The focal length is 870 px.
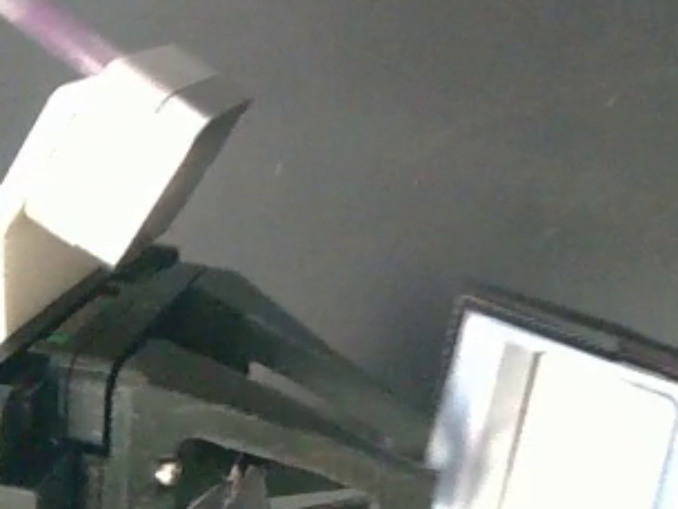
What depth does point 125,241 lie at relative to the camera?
19.3cm

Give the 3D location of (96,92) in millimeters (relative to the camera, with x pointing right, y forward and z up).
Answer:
(-49, 186, 34)

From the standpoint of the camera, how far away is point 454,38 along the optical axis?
0.867 ft

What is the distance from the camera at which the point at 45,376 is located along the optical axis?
19.7cm

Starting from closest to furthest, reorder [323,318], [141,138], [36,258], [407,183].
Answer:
1. [141,138]
2. [36,258]
3. [407,183]
4. [323,318]

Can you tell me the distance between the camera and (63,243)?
0.700 feet

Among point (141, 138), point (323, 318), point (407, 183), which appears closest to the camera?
point (141, 138)

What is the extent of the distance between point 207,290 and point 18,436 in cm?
6.6

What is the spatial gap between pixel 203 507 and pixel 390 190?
0.198 m

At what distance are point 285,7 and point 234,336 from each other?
0.158 metres

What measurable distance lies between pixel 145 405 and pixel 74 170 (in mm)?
52

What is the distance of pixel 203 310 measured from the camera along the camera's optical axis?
0.240 meters

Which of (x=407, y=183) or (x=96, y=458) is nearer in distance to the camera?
(x=96, y=458)

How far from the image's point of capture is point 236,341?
238 millimetres

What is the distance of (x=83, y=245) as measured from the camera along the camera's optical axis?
0.636ft

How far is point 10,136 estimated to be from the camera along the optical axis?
572mm

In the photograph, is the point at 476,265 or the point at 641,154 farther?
the point at 476,265

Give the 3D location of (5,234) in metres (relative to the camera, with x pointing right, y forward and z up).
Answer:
(-0.070, 0.195, 0.005)

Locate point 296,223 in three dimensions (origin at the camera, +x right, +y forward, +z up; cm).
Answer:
(-1.4, 31.7, 1.1)

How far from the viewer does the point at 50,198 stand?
0.192 meters

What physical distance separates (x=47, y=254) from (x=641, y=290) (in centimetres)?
13.8

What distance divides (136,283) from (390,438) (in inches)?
3.10

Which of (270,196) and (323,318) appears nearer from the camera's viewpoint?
(323,318)
